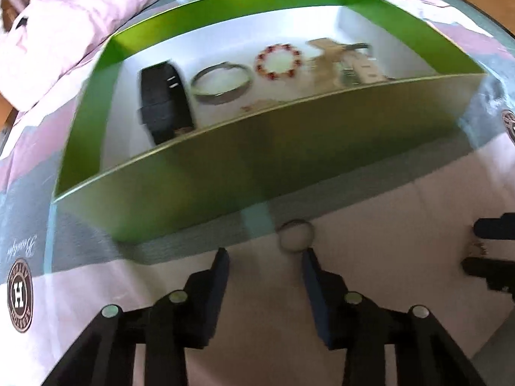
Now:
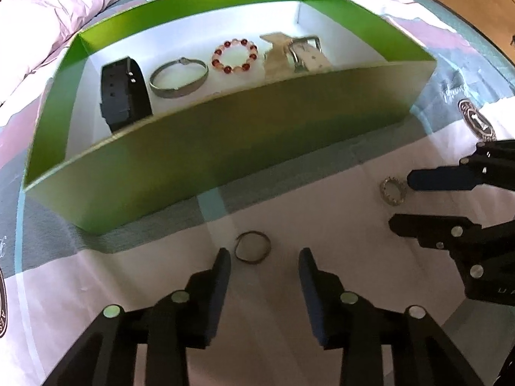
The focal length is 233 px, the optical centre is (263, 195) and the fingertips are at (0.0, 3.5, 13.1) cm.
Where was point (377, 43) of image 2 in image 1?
[424, 51]
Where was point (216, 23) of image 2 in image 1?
[257, 26]
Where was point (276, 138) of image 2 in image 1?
[329, 152]
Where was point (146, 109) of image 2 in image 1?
[186, 118]
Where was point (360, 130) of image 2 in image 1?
[409, 144]
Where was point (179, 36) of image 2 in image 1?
[219, 39]
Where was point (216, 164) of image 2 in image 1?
[262, 178]
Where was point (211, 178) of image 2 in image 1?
[257, 193]
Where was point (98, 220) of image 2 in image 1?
[134, 230]
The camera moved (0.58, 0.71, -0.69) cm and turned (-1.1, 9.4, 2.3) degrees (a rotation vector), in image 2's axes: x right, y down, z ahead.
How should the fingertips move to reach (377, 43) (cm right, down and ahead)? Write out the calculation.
In image 1: (424, 51)
Lens distortion: too large to triangulate
Depth by eye: about 16.1 cm
Right of the camera: about 10.6 cm
Down from the camera: about -14.0 cm
Offset = (right, down, depth) - fingertips = (10.6, -14.0, 16.1) - (0.0, 3.5, 13.1) = (10.6, -17.5, 3.0) cm
Between the fingers? no
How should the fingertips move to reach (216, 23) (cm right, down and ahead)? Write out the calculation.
In image 1: (257, 26)
Lens distortion: too large to triangulate
Depth by eye: about 21.0 cm
Right of the camera: about -5.4 cm
Down from the camera: about -19.8 cm
Offset = (right, down, depth) - fingertips = (-5.4, -19.8, 21.0) - (0.0, 3.5, 13.1) = (-5.4, -23.3, 7.9) cm
Between the fingers? no
